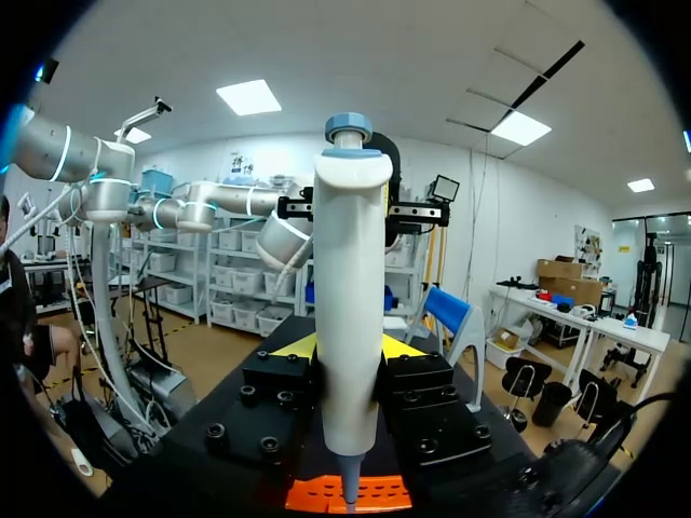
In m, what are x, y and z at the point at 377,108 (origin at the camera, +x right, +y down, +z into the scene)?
(0.293, -1.558, 2.103)

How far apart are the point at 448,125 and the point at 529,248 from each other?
214.0cm

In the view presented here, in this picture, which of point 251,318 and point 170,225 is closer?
point 170,225

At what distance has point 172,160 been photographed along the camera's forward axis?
9.292 feet

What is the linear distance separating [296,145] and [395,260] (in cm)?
199.6

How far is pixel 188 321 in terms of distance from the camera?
89.78 inches

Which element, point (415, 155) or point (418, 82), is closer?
point (418, 82)

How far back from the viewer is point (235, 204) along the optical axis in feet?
2.32

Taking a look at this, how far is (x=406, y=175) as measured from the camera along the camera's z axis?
2696 mm

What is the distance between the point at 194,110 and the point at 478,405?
3.45 meters

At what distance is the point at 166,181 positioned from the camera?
2710mm

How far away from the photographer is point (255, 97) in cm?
184.7

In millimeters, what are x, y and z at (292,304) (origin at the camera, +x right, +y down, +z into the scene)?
(-671, 605, 2525)

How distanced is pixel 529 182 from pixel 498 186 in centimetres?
71.0

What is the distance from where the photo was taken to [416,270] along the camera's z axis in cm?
215.7

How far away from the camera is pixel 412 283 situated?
2.58 m

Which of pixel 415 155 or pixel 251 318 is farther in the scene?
pixel 415 155
